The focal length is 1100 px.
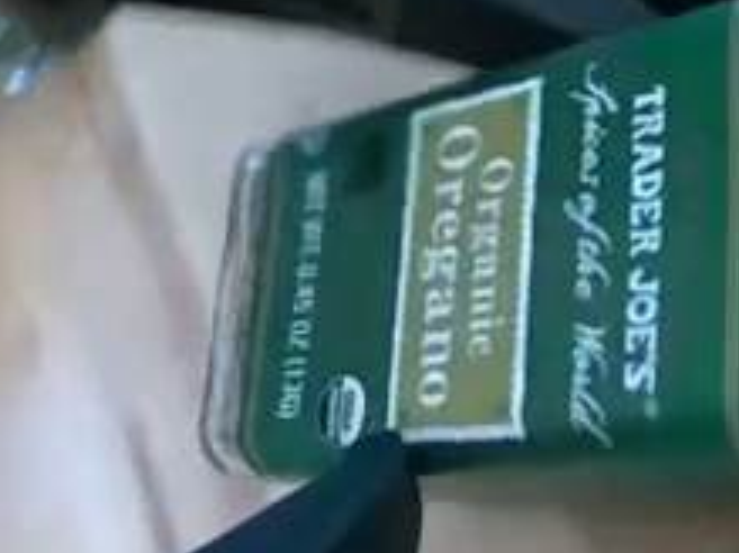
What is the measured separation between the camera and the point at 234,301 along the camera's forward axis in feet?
0.435

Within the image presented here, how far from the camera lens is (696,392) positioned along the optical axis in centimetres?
8.6

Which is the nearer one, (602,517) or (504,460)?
(504,460)

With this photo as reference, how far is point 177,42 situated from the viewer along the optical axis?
0.851 ft

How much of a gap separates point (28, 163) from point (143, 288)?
2.81 inches

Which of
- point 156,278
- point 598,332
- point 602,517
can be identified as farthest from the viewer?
point 156,278

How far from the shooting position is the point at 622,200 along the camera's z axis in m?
0.096

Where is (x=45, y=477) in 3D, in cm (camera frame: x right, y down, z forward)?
(-6.3, 4.0, 23.7)

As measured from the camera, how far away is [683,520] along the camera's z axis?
0.430 feet

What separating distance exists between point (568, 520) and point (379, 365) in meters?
0.046

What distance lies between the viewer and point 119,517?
0.215 metres

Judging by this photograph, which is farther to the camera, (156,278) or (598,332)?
(156,278)

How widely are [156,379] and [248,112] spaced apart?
55 millimetres

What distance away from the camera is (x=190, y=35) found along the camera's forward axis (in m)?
0.256

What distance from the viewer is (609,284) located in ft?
0.312

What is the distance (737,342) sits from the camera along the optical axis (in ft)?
0.277

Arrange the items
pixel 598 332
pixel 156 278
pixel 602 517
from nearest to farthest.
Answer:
pixel 598 332
pixel 602 517
pixel 156 278

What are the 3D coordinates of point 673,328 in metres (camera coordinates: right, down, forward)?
(0.025, 0.004, 0.089)

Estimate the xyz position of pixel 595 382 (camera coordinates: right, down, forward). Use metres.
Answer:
(0.020, 0.009, 0.093)

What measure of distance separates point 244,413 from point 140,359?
106 millimetres

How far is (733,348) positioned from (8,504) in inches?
7.60

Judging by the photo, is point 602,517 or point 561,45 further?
point 602,517

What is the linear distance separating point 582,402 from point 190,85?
6.77 inches
